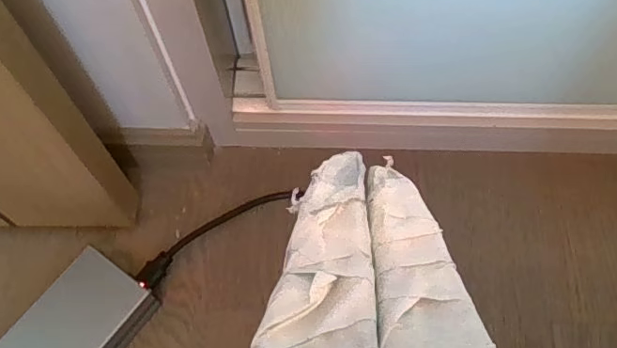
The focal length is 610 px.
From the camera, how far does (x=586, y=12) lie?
605 mm

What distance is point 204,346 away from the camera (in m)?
0.702

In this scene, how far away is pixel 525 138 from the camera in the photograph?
30.83 inches

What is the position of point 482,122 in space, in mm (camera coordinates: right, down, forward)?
(216, -63, 764)

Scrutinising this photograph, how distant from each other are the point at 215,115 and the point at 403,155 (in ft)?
0.818

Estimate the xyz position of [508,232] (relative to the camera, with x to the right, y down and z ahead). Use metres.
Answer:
(0.248, 0.073, 0.756)

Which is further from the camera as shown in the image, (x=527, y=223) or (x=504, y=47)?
(x=527, y=223)

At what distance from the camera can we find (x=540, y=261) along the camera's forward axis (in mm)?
738

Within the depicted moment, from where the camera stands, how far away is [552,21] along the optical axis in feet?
2.025

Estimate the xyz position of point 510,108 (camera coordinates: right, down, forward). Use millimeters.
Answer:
(246, -79, 751)

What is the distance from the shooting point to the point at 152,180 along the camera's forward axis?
2.637ft

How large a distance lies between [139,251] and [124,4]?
326 mm

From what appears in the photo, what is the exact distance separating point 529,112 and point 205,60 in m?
0.393

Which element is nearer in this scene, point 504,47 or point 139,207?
point 504,47

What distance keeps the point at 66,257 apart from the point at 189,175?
0.186 meters

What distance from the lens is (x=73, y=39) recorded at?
606 mm

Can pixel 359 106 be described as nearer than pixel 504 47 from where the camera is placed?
No

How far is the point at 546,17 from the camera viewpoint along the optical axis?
612 mm

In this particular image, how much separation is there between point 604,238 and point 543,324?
14.1 centimetres

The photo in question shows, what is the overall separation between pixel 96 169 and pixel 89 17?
0.503ft

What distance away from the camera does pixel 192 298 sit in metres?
0.729
